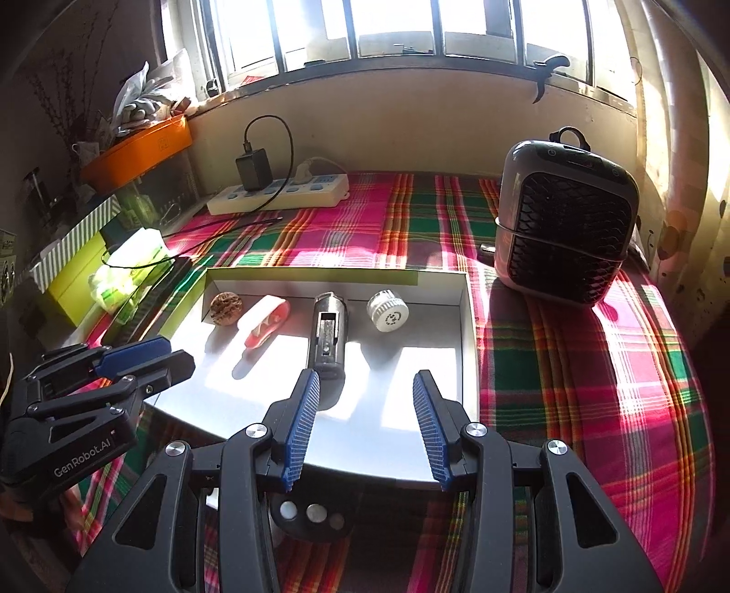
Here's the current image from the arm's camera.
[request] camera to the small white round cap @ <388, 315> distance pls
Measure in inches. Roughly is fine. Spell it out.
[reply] eight inches
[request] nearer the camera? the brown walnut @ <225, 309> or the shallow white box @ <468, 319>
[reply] the shallow white box
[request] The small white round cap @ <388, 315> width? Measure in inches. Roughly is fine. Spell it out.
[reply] one inch
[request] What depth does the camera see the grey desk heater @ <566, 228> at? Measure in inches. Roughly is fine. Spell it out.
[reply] six inches
